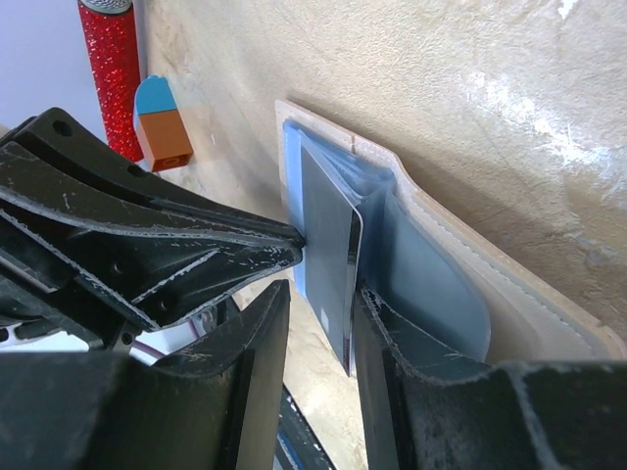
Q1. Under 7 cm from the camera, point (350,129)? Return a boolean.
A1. False

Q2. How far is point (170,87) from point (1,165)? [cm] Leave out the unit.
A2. 20.2

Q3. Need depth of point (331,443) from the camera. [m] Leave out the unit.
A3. 0.265

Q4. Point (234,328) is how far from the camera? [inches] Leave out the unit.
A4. 3.7

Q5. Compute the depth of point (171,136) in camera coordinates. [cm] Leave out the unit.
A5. 30.5

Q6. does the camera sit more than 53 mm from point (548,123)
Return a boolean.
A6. True

